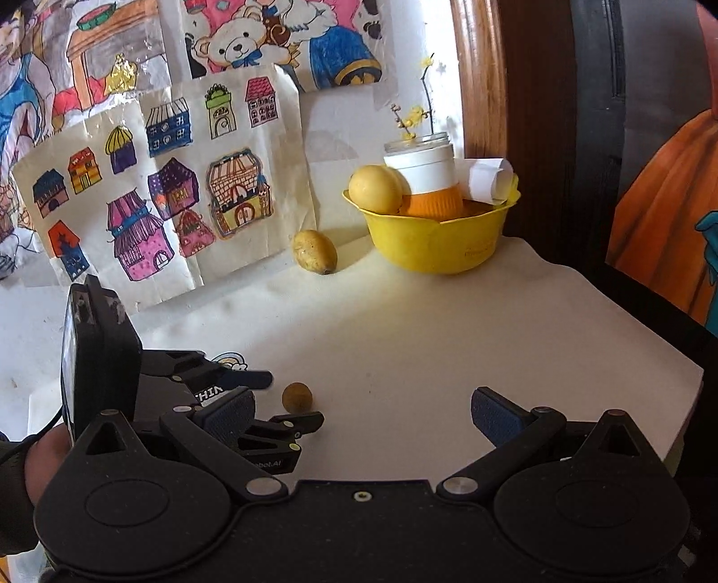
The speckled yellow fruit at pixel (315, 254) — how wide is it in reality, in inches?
~2.5 inches.
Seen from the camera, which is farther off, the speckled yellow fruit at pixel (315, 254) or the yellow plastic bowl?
The speckled yellow fruit.
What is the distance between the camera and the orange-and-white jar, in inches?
~13.4 inches.
